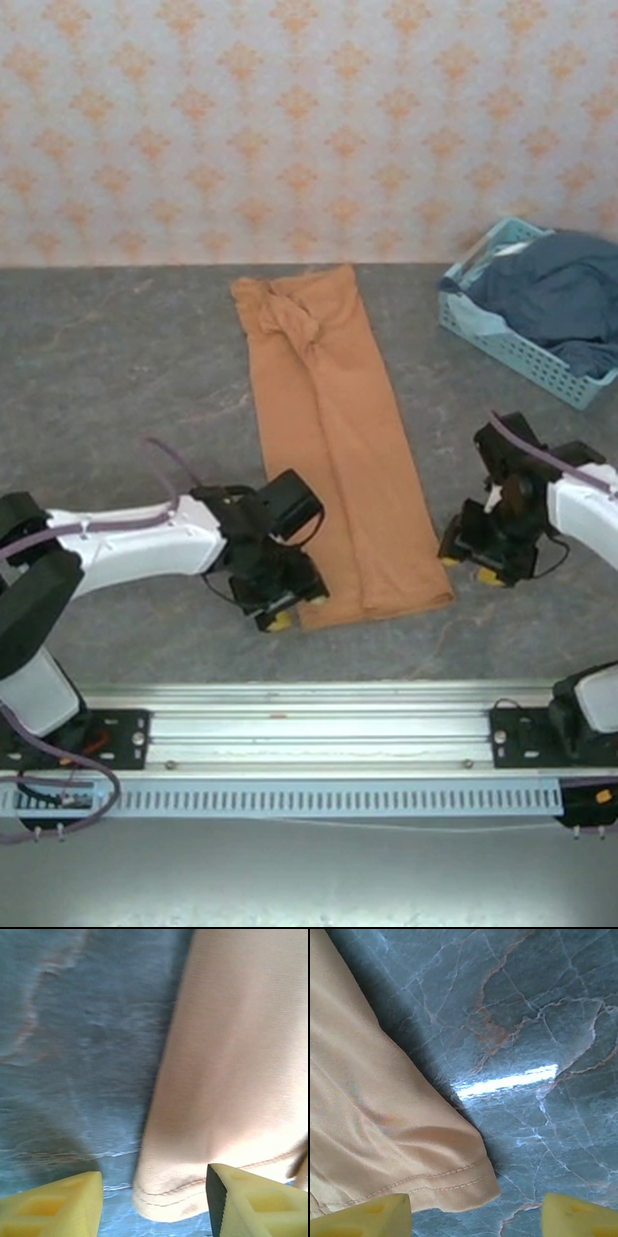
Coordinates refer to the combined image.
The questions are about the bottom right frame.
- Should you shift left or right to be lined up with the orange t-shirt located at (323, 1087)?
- Left
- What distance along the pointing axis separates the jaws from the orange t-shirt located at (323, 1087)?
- Roughly 0.057 meters
